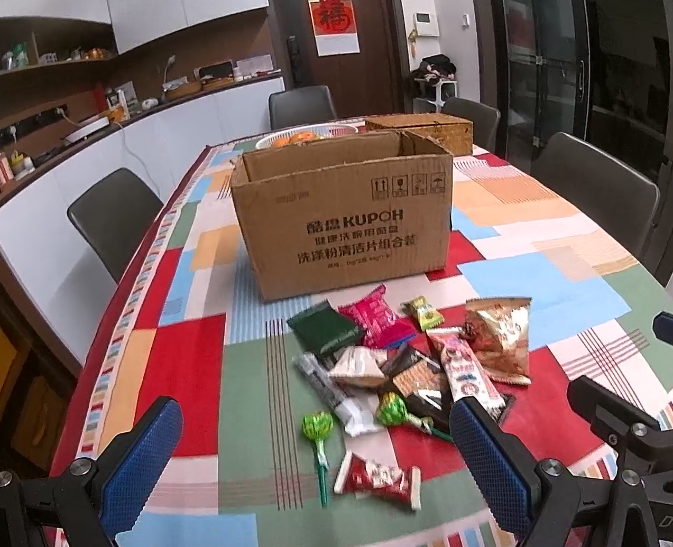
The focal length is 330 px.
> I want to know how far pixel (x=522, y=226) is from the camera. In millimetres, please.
477 millimetres
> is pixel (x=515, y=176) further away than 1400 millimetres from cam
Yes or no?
No
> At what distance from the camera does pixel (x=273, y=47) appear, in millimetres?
1891 millimetres
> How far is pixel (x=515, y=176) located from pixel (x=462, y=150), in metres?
0.170 metres
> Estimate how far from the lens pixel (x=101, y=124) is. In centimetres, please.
113.8 centimetres
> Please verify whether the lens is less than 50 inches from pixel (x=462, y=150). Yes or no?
Yes
